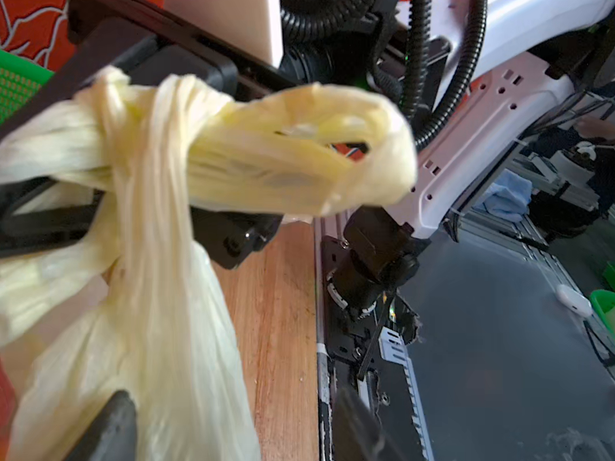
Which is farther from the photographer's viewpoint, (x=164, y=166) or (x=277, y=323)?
(x=277, y=323)

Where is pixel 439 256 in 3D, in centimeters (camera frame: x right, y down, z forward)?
(22.3, 3.9, 75.1)

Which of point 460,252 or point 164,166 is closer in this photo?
point 164,166

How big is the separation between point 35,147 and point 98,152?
0.014 m

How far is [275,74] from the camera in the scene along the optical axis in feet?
0.420

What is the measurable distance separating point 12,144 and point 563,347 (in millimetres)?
816

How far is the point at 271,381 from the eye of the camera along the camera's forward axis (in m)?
0.422

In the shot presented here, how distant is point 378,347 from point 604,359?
0.448 meters

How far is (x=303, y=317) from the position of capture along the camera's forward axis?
50.4 cm

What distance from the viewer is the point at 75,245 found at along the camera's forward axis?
9.5cm

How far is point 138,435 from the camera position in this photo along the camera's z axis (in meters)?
0.087

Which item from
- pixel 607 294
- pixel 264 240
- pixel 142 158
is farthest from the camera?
pixel 607 294

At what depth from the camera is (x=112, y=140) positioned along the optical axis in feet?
0.285

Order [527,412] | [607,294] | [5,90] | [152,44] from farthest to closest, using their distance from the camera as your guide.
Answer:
[607,294] > [527,412] > [5,90] > [152,44]

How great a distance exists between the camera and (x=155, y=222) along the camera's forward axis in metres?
0.086

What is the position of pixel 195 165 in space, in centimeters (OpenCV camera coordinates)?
(-2.9, -1.6, 9.4)

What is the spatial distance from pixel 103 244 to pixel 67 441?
0.139 feet

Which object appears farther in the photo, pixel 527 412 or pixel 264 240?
pixel 527 412

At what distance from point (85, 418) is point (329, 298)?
474 mm

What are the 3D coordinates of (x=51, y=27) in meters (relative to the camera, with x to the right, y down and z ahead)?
(-0.470, -0.349, 0.609)

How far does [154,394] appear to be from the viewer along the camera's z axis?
3.48 inches

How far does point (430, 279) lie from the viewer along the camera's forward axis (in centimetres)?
69.3

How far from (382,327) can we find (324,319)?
3.28 inches
